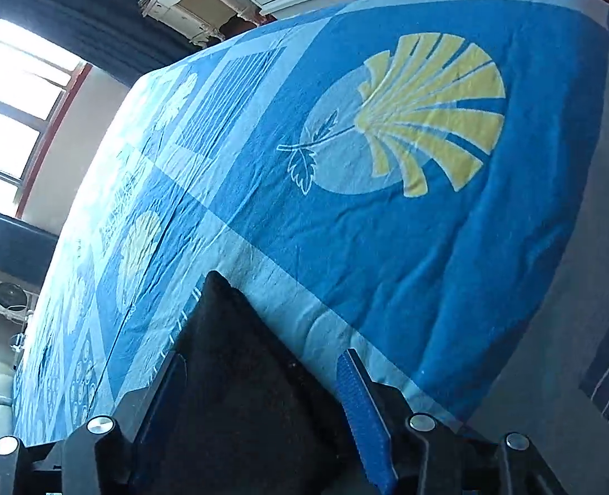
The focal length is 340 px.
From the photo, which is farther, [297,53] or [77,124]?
[77,124]

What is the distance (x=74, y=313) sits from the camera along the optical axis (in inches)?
21.24

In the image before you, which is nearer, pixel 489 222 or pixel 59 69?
pixel 489 222

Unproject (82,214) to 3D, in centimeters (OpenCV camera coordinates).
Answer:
(-71.3, -12.1, 93.0)

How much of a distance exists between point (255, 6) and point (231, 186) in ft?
6.55

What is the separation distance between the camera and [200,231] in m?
0.27

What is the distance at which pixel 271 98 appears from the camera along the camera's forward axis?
270 mm

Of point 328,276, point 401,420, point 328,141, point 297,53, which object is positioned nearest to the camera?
point 401,420

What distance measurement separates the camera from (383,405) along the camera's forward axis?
84 millimetres

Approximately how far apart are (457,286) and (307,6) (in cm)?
172.8

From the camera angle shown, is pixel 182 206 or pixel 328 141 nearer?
pixel 328 141

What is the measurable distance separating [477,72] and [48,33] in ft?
10.45

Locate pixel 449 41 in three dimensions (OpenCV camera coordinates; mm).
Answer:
(89, -122, 161)

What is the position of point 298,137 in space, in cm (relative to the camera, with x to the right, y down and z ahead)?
(-0.3, -7.4, 22.0)

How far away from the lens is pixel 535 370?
9.2 centimetres

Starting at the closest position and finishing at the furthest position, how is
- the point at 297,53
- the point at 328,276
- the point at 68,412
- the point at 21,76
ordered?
the point at 328,276
the point at 297,53
the point at 68,412
the point at 21,76

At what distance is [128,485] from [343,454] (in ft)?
0.31

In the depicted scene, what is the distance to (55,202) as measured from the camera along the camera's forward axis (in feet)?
8.19

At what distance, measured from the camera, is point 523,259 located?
0.347 ft

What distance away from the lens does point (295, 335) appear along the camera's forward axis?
16.3cm

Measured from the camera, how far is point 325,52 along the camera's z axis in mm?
243

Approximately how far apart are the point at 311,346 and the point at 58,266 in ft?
4.08

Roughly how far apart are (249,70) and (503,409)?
1.209 feet
